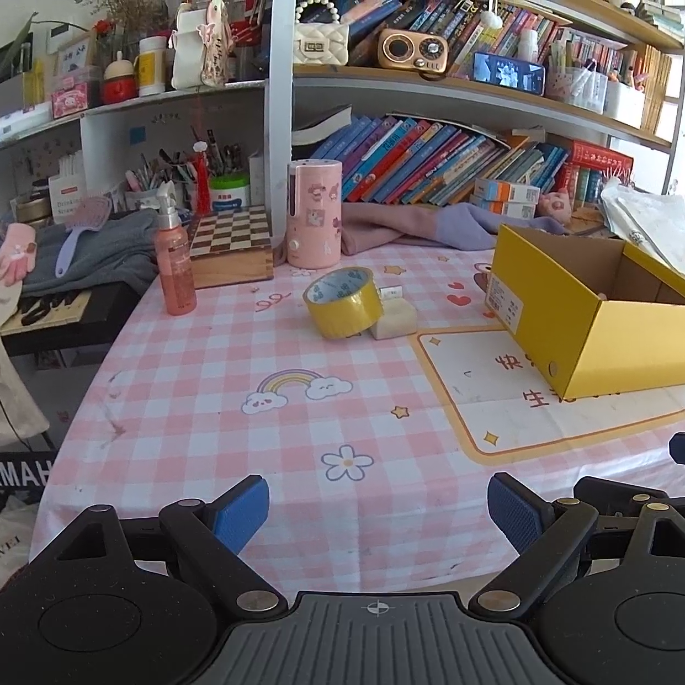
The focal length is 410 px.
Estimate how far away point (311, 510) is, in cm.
29.2
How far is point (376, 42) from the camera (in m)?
0.584
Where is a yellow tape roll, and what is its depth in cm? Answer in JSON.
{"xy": [343, 302], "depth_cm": 42.0}
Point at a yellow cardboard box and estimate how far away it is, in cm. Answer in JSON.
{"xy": [647, 337], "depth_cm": 36.9}
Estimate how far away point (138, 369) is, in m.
0.393
